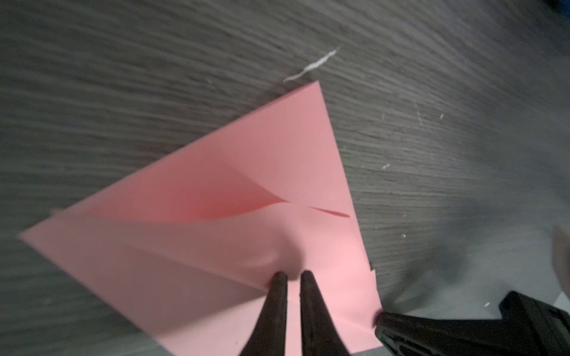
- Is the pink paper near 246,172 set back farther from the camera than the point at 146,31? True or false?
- True
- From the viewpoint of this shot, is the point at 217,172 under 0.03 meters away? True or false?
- False
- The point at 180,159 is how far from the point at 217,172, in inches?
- 0.5 inches
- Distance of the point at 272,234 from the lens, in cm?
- 8.9 centimeters
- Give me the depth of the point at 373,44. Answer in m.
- 0.080 meters
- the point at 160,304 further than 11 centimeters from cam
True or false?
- False
